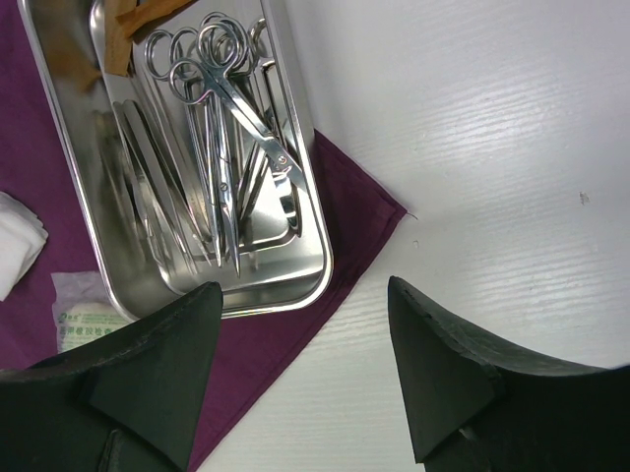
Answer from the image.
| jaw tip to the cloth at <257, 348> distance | 14.7 centimeters |
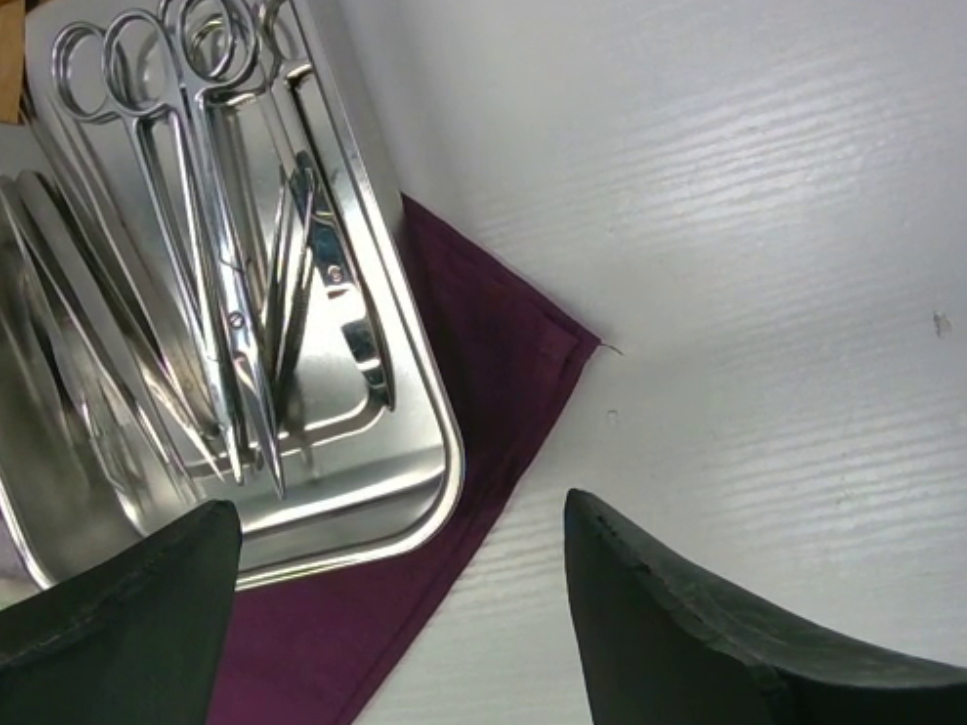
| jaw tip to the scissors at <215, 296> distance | 14.0 centimeters |
